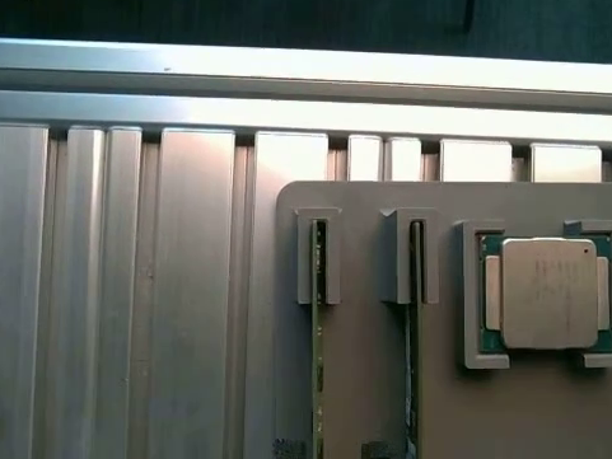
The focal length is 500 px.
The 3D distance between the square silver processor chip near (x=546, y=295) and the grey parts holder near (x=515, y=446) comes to 6.4 cm.
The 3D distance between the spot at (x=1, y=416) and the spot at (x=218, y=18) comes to 105.3 cm.
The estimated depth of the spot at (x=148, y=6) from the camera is 110.7 cm.
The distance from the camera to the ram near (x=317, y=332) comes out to 18.1 cm.
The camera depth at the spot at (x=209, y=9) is 111.1 cm.
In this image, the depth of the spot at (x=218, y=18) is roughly 110.9 cm.
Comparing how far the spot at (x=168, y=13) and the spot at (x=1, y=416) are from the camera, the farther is the spot at (x=168, y=13).
